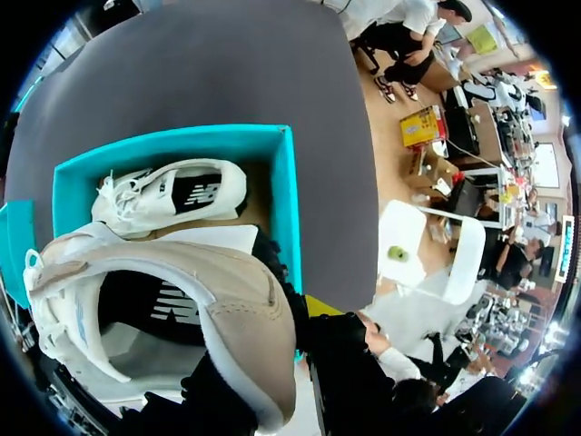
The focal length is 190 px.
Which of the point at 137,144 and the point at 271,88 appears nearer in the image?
the point at 137,144

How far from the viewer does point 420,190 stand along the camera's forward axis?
1311 mm

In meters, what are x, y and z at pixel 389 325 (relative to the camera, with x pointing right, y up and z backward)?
(0.932, -0.950, -1.408)

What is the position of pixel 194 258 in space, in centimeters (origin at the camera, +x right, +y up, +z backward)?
(-4.1, -1.6, -7.6)

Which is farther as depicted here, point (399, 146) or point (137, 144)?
point (399, 146)

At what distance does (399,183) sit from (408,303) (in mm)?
1130

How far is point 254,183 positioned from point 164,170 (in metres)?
0.156

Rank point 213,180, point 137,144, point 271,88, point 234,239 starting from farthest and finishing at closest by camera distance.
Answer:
1. point 271,88
2. point 213,180
3. point 137,144
4. point 234,239

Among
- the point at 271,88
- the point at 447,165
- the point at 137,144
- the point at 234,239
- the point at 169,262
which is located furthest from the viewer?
the point at 447,165

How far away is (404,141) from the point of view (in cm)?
132.0

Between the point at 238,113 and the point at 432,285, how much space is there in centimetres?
221.8

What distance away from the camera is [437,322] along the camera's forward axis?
1.682 meters

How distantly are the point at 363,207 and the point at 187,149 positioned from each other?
13.49 inches

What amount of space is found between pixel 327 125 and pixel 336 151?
5.7cm

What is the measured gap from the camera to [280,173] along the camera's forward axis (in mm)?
232

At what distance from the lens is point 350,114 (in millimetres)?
364

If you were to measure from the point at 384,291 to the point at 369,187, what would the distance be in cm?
131.3

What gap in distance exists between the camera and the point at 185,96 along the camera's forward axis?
27.7cm

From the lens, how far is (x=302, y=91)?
33.4cm

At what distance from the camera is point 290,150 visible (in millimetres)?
195

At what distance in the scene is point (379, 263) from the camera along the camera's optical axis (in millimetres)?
811

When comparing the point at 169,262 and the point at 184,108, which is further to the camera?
the point at 184,108

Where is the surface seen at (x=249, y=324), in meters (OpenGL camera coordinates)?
(-0.014, -0.036, -0.061)
